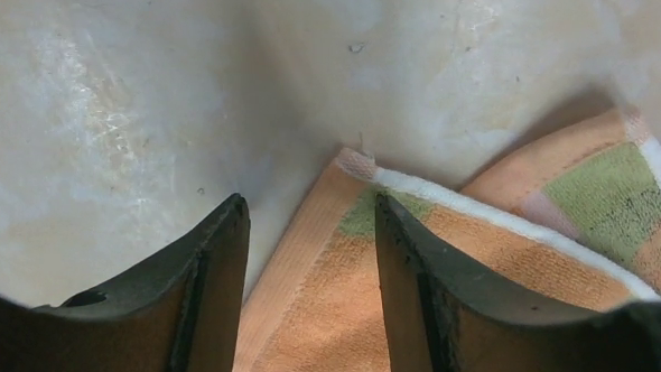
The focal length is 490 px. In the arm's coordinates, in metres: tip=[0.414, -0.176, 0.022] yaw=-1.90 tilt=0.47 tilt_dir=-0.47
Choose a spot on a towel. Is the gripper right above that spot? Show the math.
Towel: at (536, 224)
Where the gripper would land: (310, 200)
Error right in the image ≈ 0.077 m
Error up in the image ≈ -0.013 m
Image right, in the arm's axes = (cos(yaw), sin(yaw)) = (cos(-1.90), sin(-1.90)) = (-0.323, -0.946)
Image up, in the arm's axes = (-sin(yaw), cos(yaw)) = (0.946, -0.323)
Move = error right · image right + error up · image up = 0.077 · (-0.323, -0.946) + (-0.013) · (0.946, -0.323) = (-0.037, -0.069) m
Goal = tip + move = (0.414, -0.176) + (-0.037, -0.069) = (0.377, -0.245) m
Distance to move = √((-0.037)² + (-0.069)²) = 0.078 m
Lined up (within 0.02 m)? 0.078 ≥ 0.02, so no
